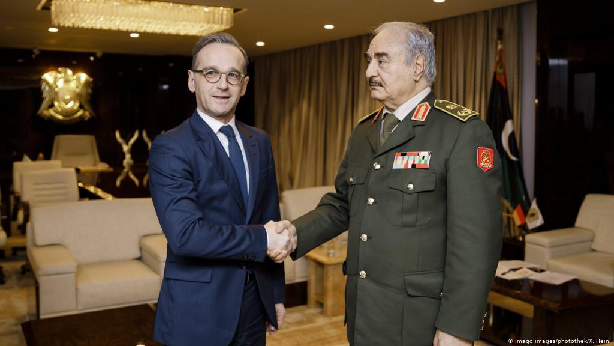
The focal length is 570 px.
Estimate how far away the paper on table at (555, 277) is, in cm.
384.2
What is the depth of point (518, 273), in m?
3.92
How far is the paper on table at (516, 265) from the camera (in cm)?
419.9
